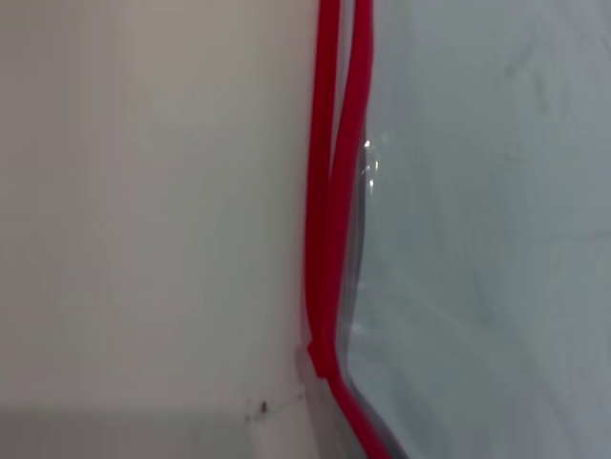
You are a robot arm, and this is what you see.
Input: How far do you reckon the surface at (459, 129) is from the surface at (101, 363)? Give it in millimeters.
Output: 146 millimeters.
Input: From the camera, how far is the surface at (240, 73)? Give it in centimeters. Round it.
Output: 19 centimeters.
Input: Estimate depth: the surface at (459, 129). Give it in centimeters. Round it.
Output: 22 centimeters.
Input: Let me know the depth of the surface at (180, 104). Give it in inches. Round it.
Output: 7 inches.
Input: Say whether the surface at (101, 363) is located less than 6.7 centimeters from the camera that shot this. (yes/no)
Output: No.
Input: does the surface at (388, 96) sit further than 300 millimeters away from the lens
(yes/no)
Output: No.
